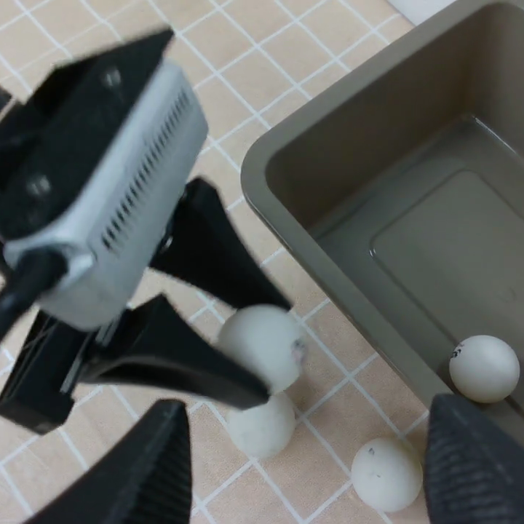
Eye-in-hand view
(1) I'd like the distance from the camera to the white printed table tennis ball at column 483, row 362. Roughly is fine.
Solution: Roughly 38 cm.
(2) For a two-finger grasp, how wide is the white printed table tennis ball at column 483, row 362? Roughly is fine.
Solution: About 4 cm across.
